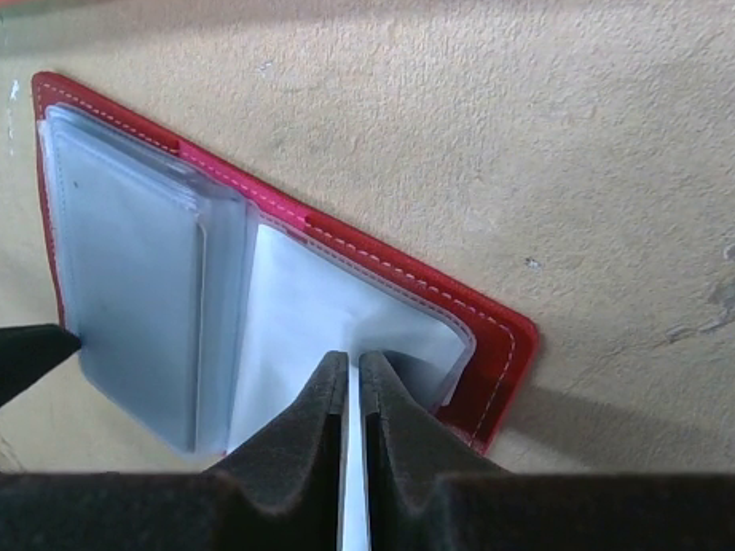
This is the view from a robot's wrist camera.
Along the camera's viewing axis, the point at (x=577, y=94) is 0.104 m out.
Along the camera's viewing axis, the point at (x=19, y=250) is 0.240 m out.
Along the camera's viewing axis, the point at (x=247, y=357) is 0.176 m out.
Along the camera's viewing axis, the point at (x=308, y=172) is 0.143 m out.
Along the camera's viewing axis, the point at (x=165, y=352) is 0.178 m out.
